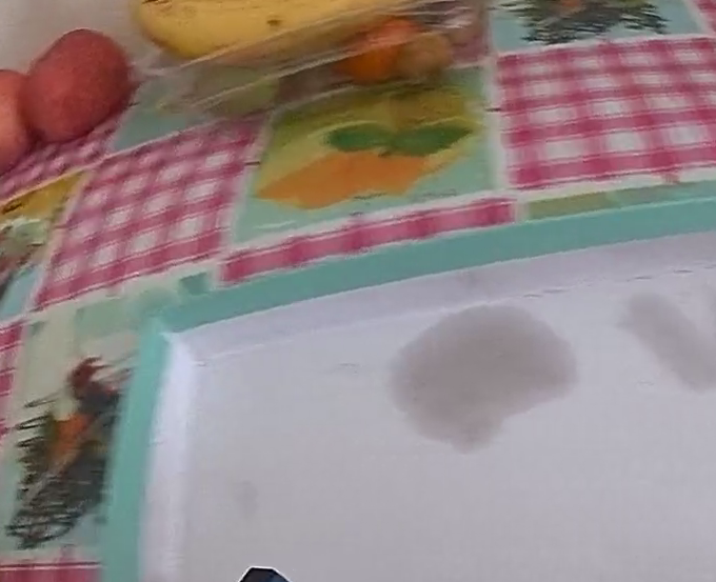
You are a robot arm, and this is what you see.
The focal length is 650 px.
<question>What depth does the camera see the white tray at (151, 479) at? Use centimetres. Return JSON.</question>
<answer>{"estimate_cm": 20.9}</answer>
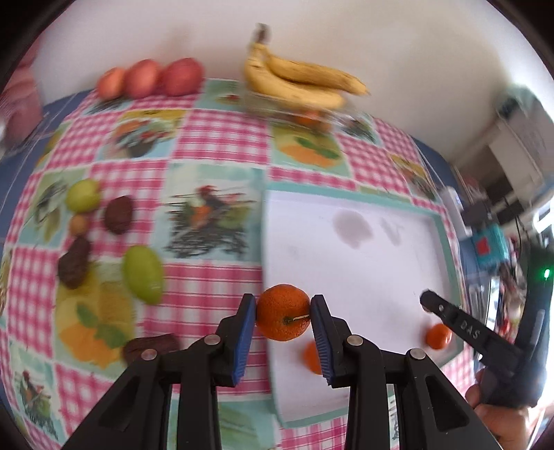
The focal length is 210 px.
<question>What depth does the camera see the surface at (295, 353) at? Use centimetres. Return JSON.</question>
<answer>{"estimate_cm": 18.2}</answer>
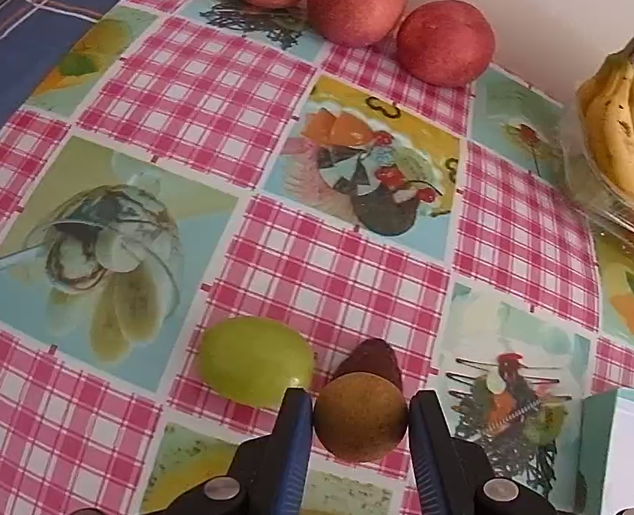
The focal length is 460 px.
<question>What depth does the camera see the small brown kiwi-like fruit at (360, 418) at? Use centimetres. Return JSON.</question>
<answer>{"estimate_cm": 11.6}</answer>
